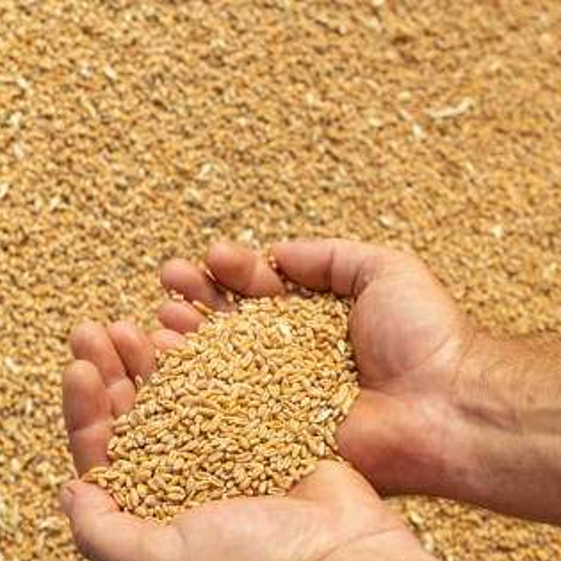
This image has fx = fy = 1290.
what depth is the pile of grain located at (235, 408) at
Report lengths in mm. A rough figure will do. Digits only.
509
